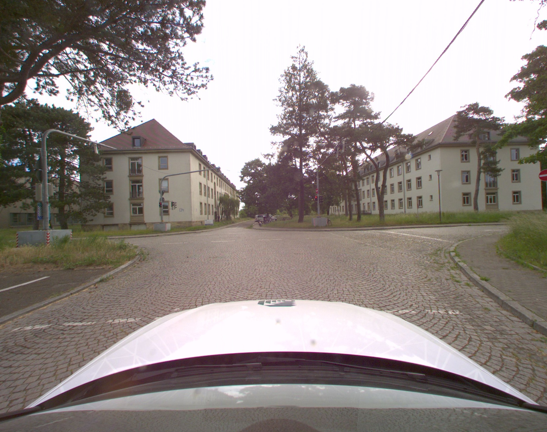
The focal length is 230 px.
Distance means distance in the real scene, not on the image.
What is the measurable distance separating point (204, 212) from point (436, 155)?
41.2 m

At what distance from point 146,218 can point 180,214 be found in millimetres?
5012

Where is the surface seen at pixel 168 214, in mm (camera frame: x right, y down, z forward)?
(-16196, -156, 34982)

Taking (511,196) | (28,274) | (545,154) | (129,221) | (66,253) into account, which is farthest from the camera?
(511,196)

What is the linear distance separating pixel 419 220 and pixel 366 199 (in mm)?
42307

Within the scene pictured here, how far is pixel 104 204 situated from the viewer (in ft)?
100.0

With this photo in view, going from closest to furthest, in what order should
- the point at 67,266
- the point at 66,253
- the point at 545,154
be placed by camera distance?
the point at 67,266 → the point at 66,253 → the point at 545,154

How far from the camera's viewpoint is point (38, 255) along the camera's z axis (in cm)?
866

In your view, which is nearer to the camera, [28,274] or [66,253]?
[28,274]

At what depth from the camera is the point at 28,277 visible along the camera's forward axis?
6.03 m

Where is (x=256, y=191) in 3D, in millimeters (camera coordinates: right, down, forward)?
(-3179, -4481, 41880)

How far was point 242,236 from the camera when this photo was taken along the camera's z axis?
56.9 ft

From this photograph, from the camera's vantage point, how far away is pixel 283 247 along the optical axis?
10717 millimetres

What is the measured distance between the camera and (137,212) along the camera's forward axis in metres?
35.0

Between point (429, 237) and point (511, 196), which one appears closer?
point (429, 237)

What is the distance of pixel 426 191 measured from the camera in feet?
133

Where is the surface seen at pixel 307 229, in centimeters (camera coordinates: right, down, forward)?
(351, 134, 2356)

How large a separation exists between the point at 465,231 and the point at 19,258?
23.3m

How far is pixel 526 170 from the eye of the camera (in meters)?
37.2

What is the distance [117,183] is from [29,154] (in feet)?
33.0

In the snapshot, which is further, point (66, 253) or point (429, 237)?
point (429, 237)

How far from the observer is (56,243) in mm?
10915

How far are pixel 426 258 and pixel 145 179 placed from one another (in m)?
37.4
